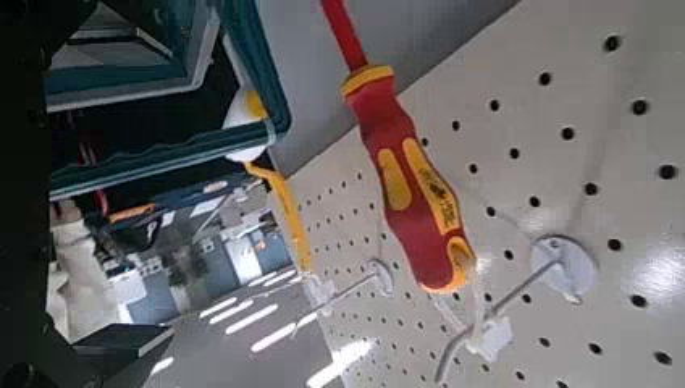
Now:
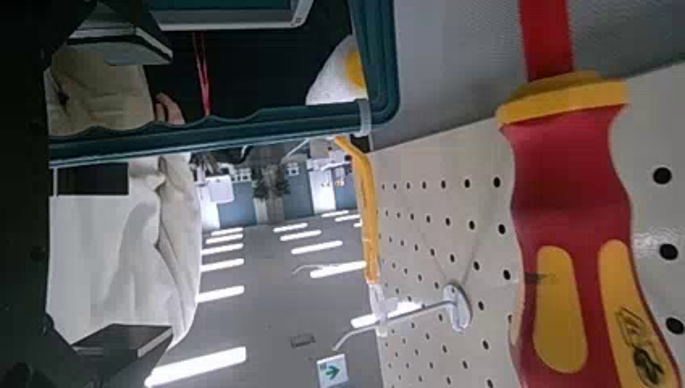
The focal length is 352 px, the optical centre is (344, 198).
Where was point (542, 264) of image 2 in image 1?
[381, 160]
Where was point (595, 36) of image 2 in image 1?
[404, 57]
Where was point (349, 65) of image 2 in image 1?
[250, 102]
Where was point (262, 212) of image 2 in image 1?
[183, 300]
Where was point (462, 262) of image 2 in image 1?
[374, 239]
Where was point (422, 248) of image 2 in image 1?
[343, 243]
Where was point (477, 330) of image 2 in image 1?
[399, 288]
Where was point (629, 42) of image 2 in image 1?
[421, 58]
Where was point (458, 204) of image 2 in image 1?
[358, 195]
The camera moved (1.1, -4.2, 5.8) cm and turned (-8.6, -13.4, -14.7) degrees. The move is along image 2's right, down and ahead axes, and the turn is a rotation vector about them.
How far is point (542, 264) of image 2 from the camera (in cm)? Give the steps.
In image 1: (381, 160)
Lens distortion: small
With the camera's turn undone = (381, 160) rotated by (8.6, 13.4, 14.7) degrees = (486, 125)
Disparity in y = 125 - 264 = -139 px
Pixels from centre = 125 - 198 = -73 px
Depth = (focal length · move down - pixels from centre · move ahead) / disparity = (352 · (-4.2) - (-73) · 5.8) / (-139) = (-1478.4 - (-423.4)) / (-139) = -1055 / (-139) = 7.6 cm
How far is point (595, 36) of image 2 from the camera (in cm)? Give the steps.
In image 1: (404, 57)
Lens distortion: small
With the camera's turn undone = (404, 57) rotated by (8.6, 13.4, 14.7) degrees = (550, 11)
Disparity in x = 550 - 595 = -45 px
Pixels from centre = 550 - 344 = 206 px
Depth = (focal length · move right - pixels from centre · move ahead) / disparity = (352 · 1.1 - 206 · 5.8) / (-45) = (387.2 - 1194.8) / (-45) = -807.6 / (-45) = 17.9 cm
